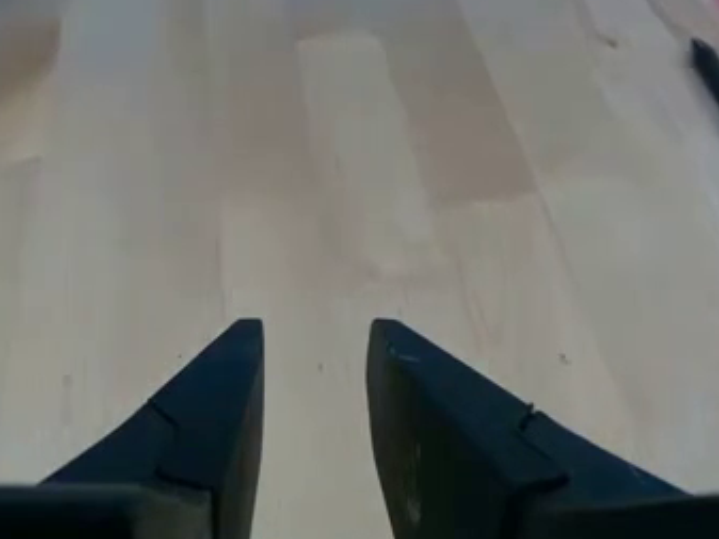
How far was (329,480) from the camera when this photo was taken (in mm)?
249

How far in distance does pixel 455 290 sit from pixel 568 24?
0.18m

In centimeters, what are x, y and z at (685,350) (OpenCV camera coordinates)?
(11.8, 2.9, 27.5)

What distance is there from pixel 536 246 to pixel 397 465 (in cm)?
22.5

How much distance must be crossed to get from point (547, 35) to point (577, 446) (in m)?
0.34

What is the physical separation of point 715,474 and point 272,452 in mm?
149

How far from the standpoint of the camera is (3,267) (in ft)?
0.99

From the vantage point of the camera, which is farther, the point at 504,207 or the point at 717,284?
the point at 504,207

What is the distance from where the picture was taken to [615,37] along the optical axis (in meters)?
0.37

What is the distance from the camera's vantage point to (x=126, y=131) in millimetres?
349

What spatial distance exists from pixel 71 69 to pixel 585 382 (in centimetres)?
31.5

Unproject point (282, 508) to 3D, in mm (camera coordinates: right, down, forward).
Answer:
(-28, 83, 244)

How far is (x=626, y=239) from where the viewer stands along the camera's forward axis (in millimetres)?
302

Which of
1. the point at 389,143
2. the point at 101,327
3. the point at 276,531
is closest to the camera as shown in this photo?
the point at 276,531

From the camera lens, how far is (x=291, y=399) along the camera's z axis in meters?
0.27

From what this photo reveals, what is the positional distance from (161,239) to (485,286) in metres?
0.14

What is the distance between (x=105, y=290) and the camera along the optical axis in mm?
295

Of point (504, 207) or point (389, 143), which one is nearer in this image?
point (504, 207)

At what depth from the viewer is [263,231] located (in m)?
0.31

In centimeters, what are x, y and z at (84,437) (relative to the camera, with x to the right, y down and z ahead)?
(-10.7, 6.6, 25.8)

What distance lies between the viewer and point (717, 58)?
0.35 m

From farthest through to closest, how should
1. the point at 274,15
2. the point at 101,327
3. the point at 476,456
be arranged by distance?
the point at 274,15, the point at 101,327, the point at 476,456

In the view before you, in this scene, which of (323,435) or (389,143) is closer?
(323,435)
